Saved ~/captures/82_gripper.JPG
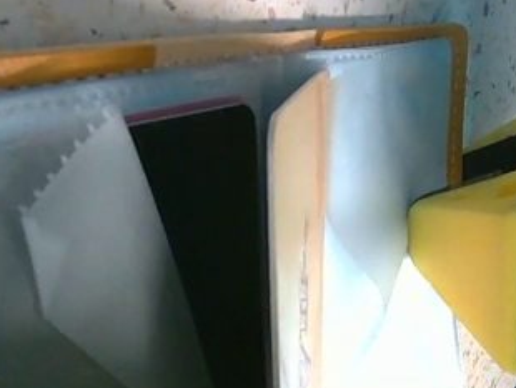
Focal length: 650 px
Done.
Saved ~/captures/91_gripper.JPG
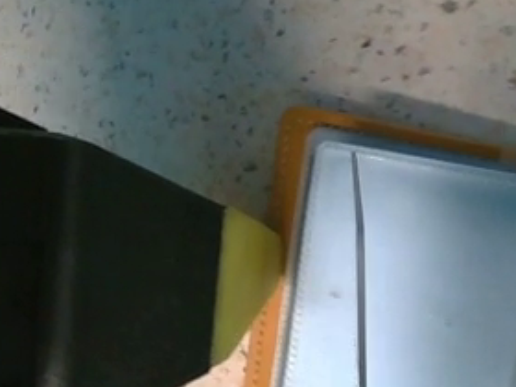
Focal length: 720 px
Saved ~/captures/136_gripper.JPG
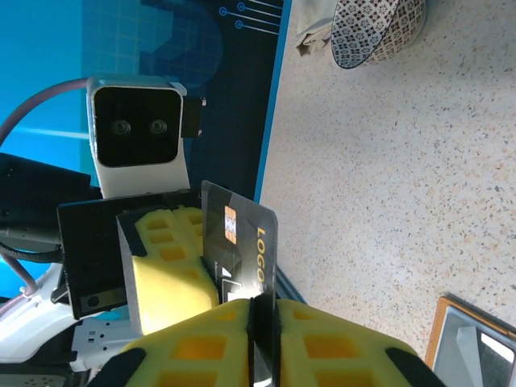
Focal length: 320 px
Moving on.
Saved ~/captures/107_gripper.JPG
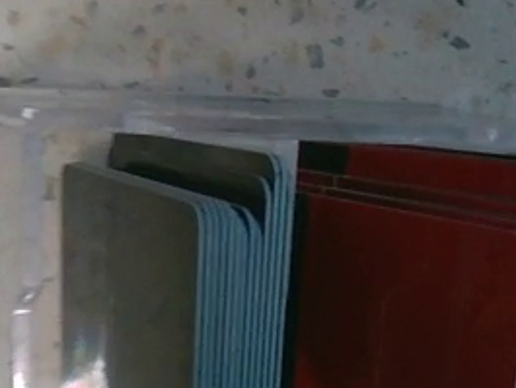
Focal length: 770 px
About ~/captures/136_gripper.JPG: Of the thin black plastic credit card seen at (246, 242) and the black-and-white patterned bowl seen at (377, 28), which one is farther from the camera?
the black-and-white patterned bowl
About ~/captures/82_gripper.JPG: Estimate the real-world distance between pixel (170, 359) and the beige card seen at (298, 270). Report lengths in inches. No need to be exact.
about 1 in
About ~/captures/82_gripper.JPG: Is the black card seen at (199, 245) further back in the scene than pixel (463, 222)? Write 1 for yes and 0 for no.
0
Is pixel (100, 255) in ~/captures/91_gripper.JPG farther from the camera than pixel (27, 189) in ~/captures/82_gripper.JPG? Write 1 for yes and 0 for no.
1
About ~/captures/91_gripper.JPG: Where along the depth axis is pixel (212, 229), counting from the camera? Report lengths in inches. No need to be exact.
about 6 in
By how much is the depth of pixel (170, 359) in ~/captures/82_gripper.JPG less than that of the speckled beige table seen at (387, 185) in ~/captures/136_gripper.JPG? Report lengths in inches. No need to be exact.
10 in
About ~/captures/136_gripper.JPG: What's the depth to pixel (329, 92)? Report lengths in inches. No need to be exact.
about 19 in
